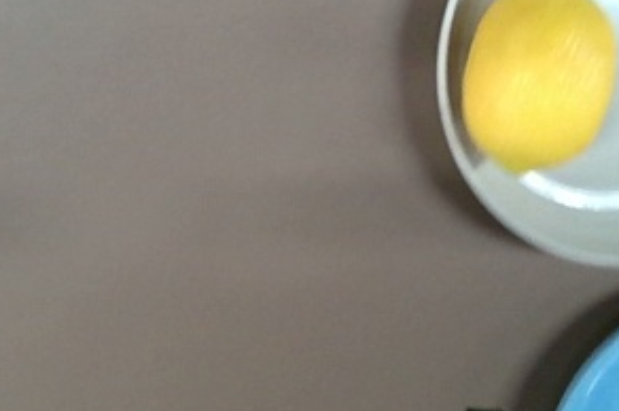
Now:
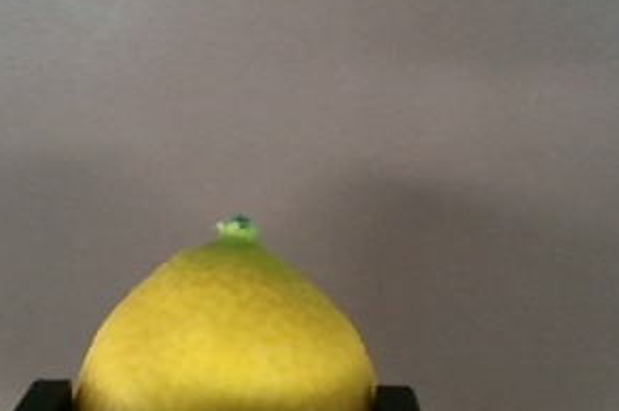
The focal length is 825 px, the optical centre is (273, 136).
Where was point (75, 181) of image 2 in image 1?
out of view
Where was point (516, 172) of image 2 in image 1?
[152, 26]
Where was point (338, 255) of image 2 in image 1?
[33, 94]
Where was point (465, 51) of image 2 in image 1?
out of view
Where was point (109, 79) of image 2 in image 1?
out of view
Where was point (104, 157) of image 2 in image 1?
out of view
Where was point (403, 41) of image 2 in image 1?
out of view
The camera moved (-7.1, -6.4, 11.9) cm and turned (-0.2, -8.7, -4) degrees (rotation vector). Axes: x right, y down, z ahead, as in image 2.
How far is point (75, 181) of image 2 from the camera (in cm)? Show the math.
In image 1: out of view, so can't triangulate
Depth by eye ≈ 26.8 cm
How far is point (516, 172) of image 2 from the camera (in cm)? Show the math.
In image 1: (152, 26)
Lens distortion: small
With the camera's turn undone = (152, 26) rotated by (0.2, 8.7, 4) degrees = (286, 20)
Disparity in x = 286 - 516 = -230 px
Pixels from centre = 286 - 273 = 13 px
Depth = (focal length × move right - pixels from centre × move ahead) / disparity = (825 × (-7.1) - 13 × 11.9) / (-230) = (-5857.5 - 154.7) / (-230) = -6012.2 / (-230) = 26.1 cm
